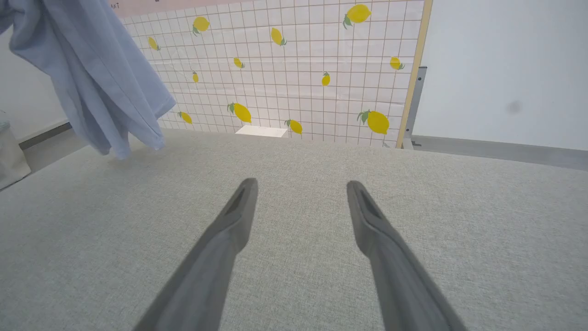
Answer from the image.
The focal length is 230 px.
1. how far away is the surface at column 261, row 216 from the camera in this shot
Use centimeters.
26.9 centimeters
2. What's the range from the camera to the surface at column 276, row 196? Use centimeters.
29.9 centimeters
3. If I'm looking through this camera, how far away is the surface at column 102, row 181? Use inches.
14.0 inches
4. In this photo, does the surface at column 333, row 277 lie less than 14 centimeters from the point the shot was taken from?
no
